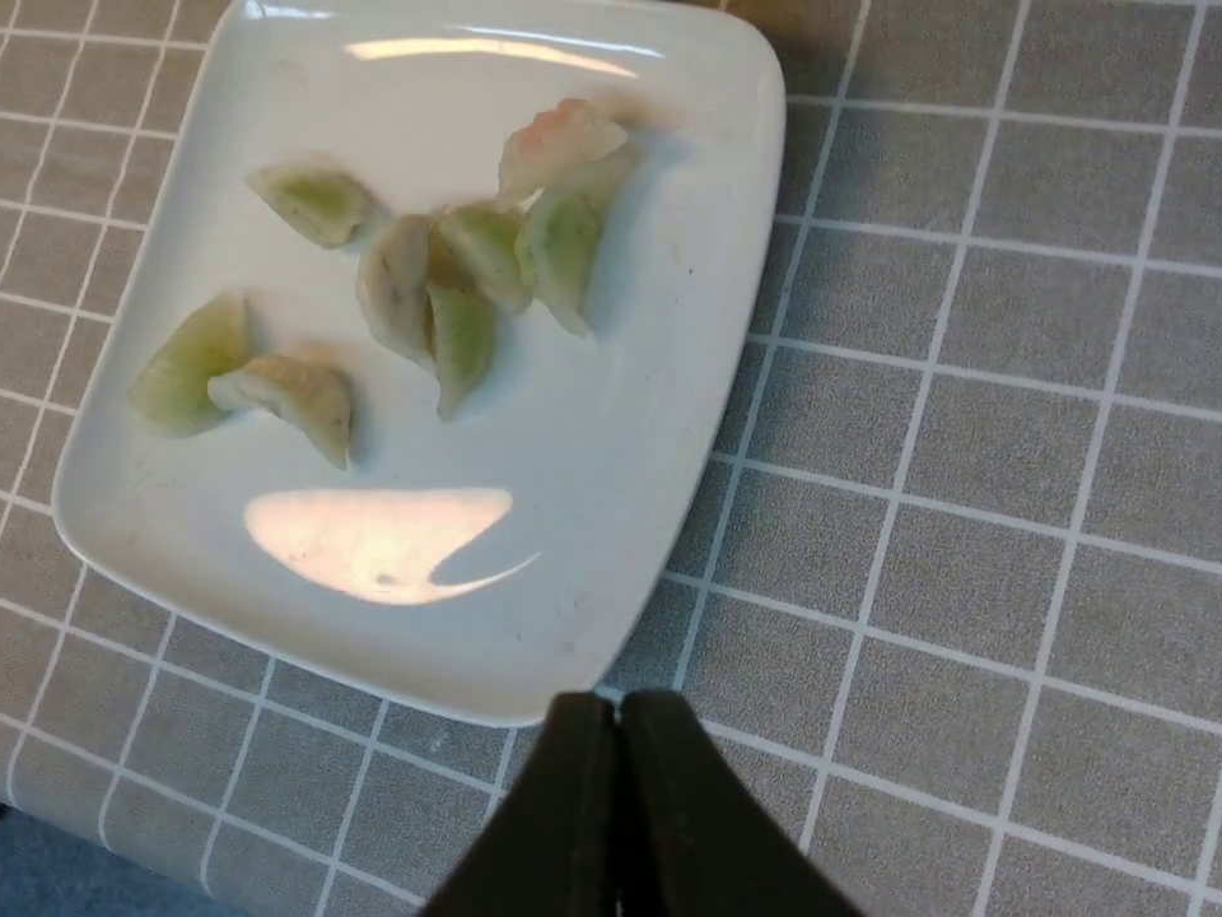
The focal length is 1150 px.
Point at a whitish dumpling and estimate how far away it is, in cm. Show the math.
Position in the image: (205, 348)
Endpoints: (153, 427), (247, 317)
Size in pixels = √((247 − 153)² + (427 − 317)²) = 145 px
Real size ≈ 5.3 cm
Distance = focal length × real size / size in pixels = 1150 × 5.3 / 145 = 42.0 cm
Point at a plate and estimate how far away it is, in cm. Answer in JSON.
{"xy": [437, 571], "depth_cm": 37.9}
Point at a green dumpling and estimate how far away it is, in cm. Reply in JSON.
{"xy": [466, 320], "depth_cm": 37.9}
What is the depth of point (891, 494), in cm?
33.2
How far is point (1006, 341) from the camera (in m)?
0.33
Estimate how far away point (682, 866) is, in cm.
8.2
